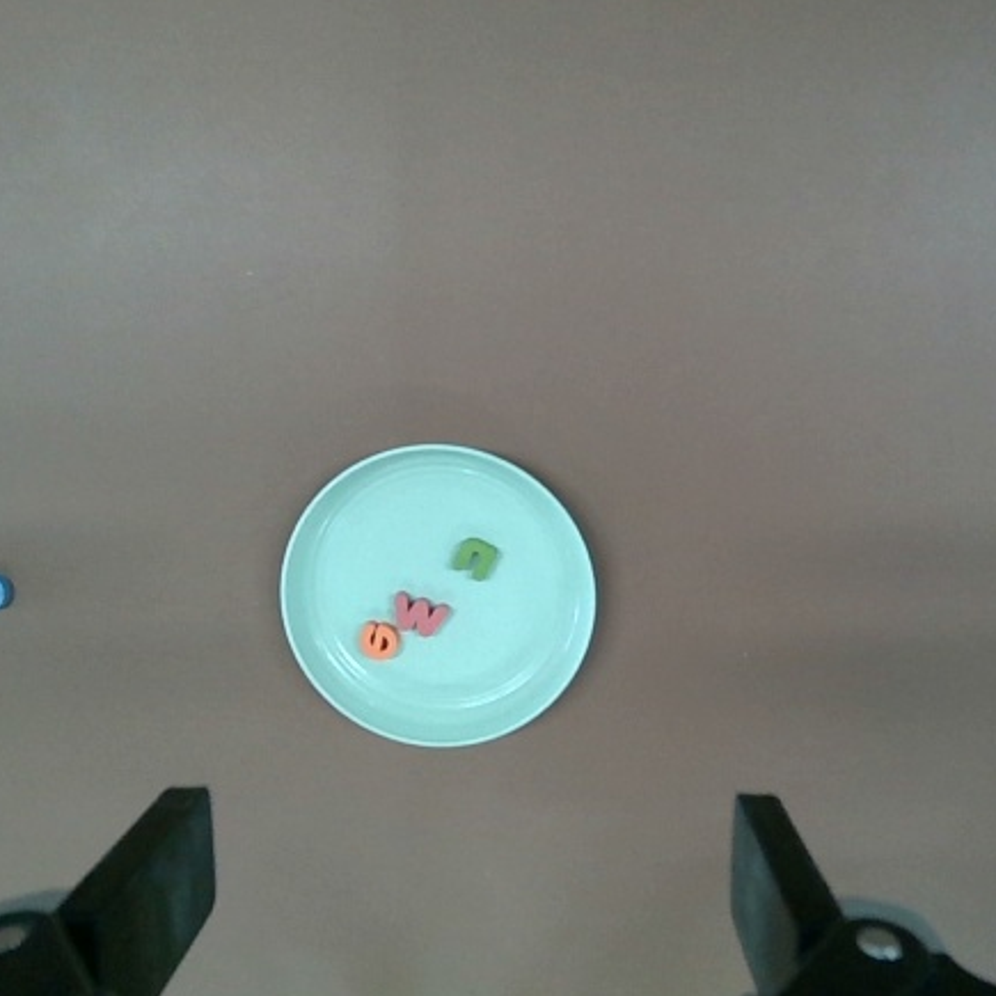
Q1. How far off are the gripper fingertips from the blue plate @ <383, 527> in centimeters? Digits only.
A1. 41.7

